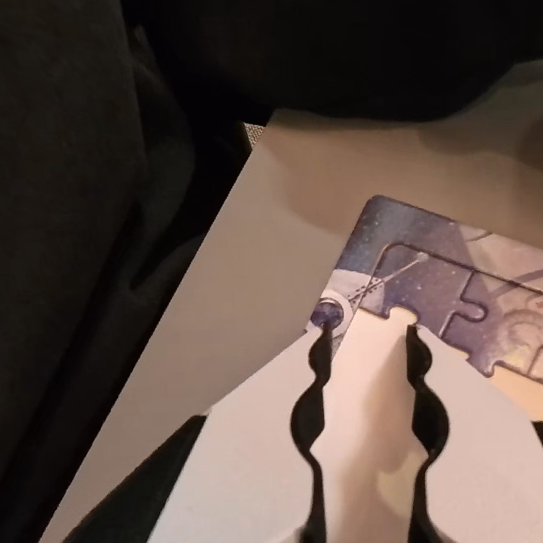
<question>Report the depth value at the point at (143, 36). (Unit: cm) Reply in plain English.</question>
<answer>The point at (143, 36) appears at a camera distance of 23.0 cm.</answer>
<question>Is the distance from the camera to the point at (295, 494) greater than the distance to the point at (107, 421)?</question>
<answer>No.</answer>
<question>From the viewpoint of this shot, is the point at (125, 350) under 14 cm away?</question>
<answer>No.</answer>
<question>Work out how far the point at (396, 361) is from the camera's viewpoint. (Unit: cm) Reply in plain English.</question>
<answer>The point at (396, 361) lies at roughly 14.7 cm from the camera.</answer>
<question>Determine whether the point at (195, 294) or the point at (80, 153) is closer to the camera. Reply in plain English.</question>
<answer>Of the point at (195, 294) and the point at (80, 153), nearest the camera position is the point at (80, 153).</answer>
<question>So how far is the point at (143, 36) from the point at (195, 294)? (Unit: cm) Reply in plain English.</question>
<answer>The estimated distance from the point at (195, 294) to the point at (143, 36) is 11.4 cm.</answer>
